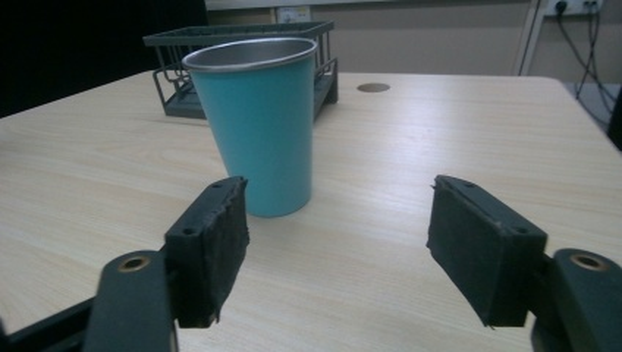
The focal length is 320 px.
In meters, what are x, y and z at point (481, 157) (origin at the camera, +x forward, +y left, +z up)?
(0.283, -0.153, 0.016)

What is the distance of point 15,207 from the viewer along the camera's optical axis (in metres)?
0.277

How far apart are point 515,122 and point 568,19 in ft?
4.132

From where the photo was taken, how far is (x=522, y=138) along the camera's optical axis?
1.005 feet

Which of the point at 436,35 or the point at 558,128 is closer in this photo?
the point at 558,128

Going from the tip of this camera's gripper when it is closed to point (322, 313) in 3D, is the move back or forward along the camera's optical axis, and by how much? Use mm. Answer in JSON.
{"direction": "forward", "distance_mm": 52}

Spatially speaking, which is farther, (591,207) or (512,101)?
(512,101)

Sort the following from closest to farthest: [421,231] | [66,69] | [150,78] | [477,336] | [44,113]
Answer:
1. [477,336]
2. [421,231]
3. [44,113]
4. [150,78]
5. [66,69]

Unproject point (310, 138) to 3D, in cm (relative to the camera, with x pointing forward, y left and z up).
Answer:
(22.2, 0.0, 2.6)

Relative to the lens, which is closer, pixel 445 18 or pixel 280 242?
pixel 280 242

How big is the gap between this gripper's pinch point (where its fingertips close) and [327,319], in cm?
8.2

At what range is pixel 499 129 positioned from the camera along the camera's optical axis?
32.7cm

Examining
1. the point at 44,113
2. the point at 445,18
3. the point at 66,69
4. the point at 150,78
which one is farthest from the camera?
the point at 445,18

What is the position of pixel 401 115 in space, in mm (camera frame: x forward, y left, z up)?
(381, -108, 72)

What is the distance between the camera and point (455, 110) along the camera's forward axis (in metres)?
0.378

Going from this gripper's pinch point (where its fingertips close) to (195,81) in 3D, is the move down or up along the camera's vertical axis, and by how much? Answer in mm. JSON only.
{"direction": "up", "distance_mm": 61}

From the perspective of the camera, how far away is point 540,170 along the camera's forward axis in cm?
25.8

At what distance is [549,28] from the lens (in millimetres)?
1251

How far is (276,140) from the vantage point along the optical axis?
7.80 inches

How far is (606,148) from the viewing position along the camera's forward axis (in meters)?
0.278

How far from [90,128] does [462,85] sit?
524 mm

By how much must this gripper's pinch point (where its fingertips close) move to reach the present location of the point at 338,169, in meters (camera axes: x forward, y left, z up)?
(0.174, -0.016, 0.012)

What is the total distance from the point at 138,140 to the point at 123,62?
1.024m

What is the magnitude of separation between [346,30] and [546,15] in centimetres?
81.6

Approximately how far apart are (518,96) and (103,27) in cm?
128.7

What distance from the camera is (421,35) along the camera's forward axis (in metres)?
1.459

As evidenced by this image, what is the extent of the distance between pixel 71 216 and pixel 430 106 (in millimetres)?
391
